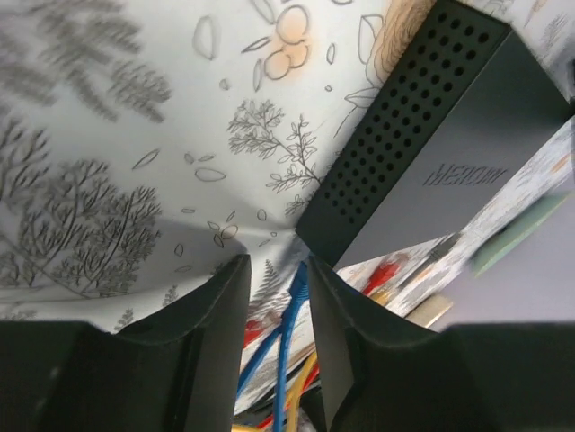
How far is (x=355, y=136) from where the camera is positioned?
130 millimetres

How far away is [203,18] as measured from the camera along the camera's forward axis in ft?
0.23

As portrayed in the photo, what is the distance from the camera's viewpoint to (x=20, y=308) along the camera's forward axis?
0.10 meters

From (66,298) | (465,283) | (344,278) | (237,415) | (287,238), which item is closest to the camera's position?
(66,298)

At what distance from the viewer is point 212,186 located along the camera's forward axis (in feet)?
0.35

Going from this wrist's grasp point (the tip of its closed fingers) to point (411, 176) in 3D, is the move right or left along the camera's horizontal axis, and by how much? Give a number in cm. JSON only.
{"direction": "right", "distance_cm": 4.9}

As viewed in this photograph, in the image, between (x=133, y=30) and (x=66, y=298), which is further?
(x=66, y=298)

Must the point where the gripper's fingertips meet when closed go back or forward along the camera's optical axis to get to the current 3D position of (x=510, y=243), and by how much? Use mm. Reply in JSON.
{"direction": "forward", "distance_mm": 448}

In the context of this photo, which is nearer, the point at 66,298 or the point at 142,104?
the point at 142,104

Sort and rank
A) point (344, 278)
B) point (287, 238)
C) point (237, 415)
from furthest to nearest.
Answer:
point (237, 415) → point (344, 278) → point (287, 238)

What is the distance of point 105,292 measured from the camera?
0.368 ft

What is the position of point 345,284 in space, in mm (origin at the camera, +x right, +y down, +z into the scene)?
(20, 20, 106)

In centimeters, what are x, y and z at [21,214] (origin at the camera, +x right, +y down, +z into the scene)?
(-5.8, -0.1, 7.7)

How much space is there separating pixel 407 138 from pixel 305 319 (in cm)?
18.9

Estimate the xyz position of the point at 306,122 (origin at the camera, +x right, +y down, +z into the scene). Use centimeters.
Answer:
(0.8, -3.0, 11.1)

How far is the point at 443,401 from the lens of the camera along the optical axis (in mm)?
35

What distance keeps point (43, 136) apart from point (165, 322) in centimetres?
4.5

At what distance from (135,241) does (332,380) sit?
0.07m

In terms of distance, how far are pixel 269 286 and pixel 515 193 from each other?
0.40m

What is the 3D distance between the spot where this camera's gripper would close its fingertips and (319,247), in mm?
19

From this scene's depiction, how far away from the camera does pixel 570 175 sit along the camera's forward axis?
64.2 centimetres

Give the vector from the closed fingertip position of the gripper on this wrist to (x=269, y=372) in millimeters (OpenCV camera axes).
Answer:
(-9, 127, 183)

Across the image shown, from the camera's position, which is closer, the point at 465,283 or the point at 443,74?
the point at 443,74

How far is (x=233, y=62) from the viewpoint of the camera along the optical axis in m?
0.08

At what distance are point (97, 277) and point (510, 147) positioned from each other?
0.19 m

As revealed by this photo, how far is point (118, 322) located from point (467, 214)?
0.21 metres

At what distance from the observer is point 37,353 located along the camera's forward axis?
0.103 feet
